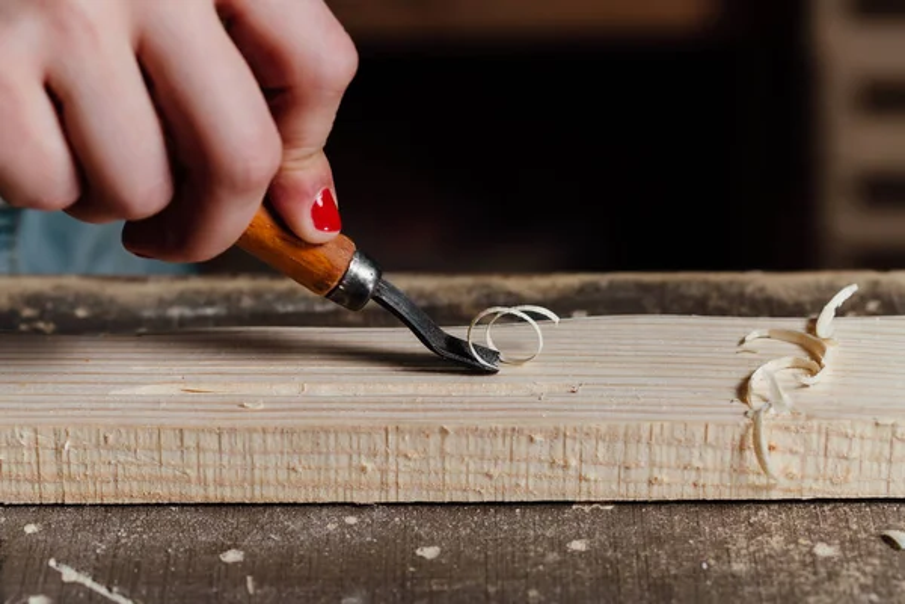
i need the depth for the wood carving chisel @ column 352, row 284 Approx. 582 mm.
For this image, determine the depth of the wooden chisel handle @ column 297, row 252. Approx. 573 mm.
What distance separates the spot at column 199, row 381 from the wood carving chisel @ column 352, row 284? Approx. 54 mm.
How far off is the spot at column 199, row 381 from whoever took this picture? Approx. 588 mm.
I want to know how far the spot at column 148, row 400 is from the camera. Approx. 576 mm.
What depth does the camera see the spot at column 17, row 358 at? Approx. 603 mm.
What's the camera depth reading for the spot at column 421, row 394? Approx. 581 mm.
